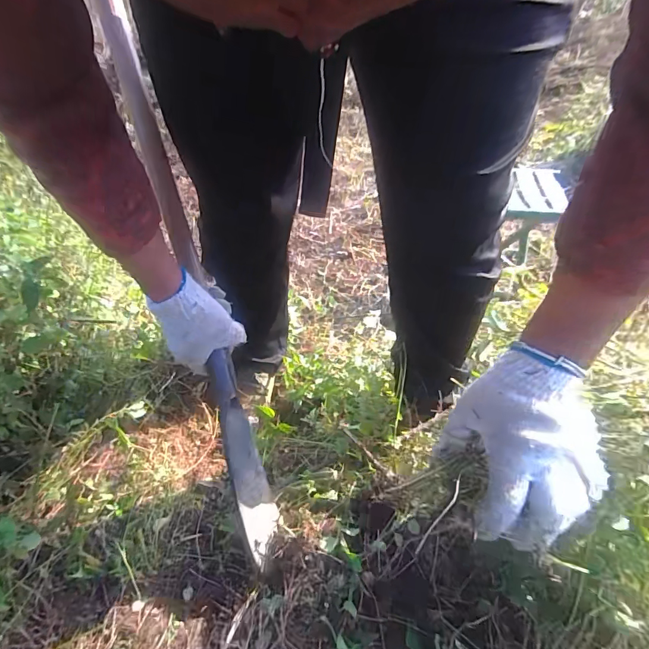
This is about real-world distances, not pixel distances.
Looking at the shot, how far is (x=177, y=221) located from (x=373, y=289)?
31.33 inches

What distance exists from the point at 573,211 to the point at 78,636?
0.617m

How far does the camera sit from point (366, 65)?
0.432 m

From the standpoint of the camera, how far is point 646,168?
11.47 inches

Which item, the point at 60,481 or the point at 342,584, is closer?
the point at 342,584

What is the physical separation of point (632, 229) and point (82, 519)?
0.665 m

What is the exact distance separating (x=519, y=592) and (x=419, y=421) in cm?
25.5

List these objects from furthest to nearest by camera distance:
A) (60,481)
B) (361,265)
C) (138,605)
(361,265) > (60,481) > (138,605)

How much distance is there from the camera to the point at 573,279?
33.9 centimetres

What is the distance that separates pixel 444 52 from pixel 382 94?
0.061 metres

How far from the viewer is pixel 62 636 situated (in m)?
0.378

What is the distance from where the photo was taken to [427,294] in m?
0.533

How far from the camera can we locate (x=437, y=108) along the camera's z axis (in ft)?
1.377

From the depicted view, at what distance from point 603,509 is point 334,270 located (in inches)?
38.78

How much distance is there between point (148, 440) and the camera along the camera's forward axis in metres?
0.624

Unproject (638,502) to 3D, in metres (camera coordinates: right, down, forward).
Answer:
(0.252, 0.148, 0.347)

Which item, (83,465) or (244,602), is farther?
(83,465)

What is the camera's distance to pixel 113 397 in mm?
619

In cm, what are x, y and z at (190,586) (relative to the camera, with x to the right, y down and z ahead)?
(-16.3, 31.9, 43.9)

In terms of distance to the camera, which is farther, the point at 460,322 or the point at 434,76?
the point at 460,322

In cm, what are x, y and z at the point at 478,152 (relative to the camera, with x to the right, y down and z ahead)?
(13.6, -15.2, 41.0)

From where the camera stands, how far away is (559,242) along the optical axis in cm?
35.2

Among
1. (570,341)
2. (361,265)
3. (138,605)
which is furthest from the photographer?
(361,265)
